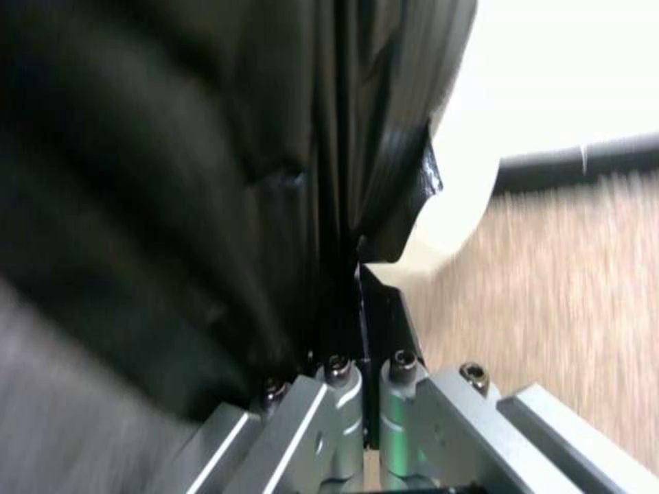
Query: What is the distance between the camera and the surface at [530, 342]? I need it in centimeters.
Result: 34 cm
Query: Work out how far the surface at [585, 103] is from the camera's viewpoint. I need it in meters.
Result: 0.34 m
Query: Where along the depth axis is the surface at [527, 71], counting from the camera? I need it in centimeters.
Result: 35 cm
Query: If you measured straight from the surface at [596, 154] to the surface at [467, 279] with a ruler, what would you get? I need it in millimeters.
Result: 174 mm
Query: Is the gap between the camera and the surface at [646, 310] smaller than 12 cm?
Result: no
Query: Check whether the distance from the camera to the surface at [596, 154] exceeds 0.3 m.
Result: yes
